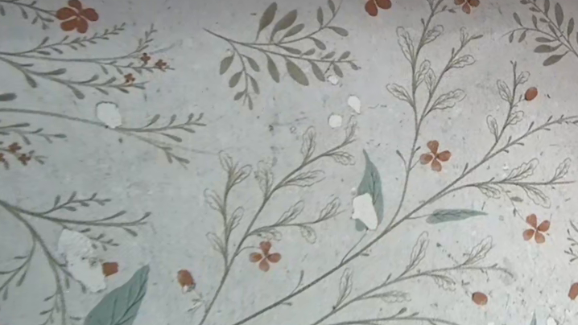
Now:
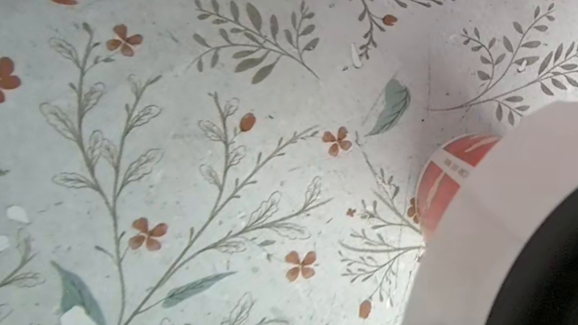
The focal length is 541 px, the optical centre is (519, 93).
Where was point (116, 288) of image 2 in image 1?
[399, 190]
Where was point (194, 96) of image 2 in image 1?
[500, 60]
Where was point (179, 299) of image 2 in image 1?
[440, 220]
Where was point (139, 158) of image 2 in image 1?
[448, 92]
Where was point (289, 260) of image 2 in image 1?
[528, 221]
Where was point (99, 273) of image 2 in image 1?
[392, 173]
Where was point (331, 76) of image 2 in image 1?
out of view
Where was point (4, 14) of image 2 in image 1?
out of view
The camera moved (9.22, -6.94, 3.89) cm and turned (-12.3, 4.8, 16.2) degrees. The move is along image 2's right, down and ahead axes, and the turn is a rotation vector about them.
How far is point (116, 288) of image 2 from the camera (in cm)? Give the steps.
In image 1: (399, 190)
Lens distortion: small, but non-square pixels can throw off triangulation
Depth by eye ≈ 22.4 cm
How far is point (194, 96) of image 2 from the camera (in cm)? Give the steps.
In image 1: (500, 60)
Lens distortion: small
Corrected for the turn = (500, 60) rotated by (12.3, -4.8, -16.2) degrees = (428, -46)
Disparity in x = 428 − 194 = 234 px
Pixels from centre = 428 − 519 = -91 px
Depth = (focal length × move right − pixels from centre × move ahead) / disparity = (541 × 9.22 − (-91) × 3.89) / 234 = (4988.02 − (-353.99)) / 234 = 5342.01 / 234 = 22.8 cm
